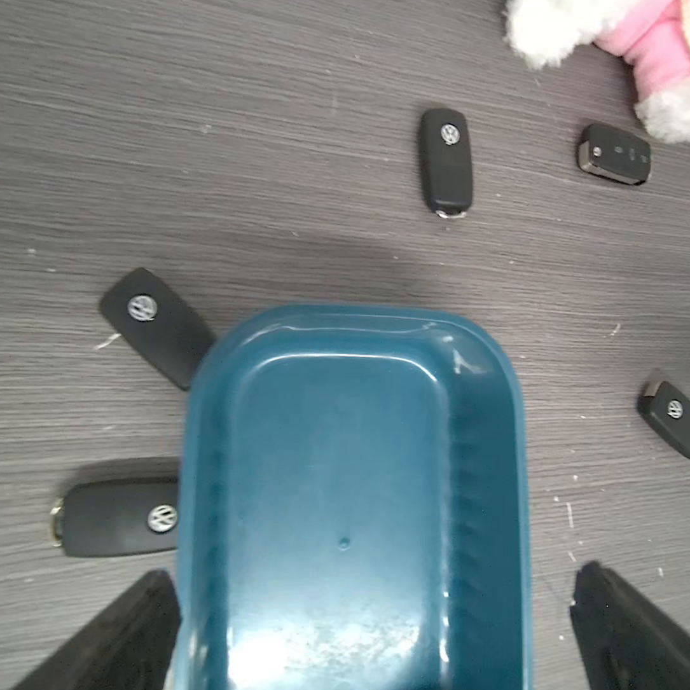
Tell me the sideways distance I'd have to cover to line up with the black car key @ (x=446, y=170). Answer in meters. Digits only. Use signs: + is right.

0.053

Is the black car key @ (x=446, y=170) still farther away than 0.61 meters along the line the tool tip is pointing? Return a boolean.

False

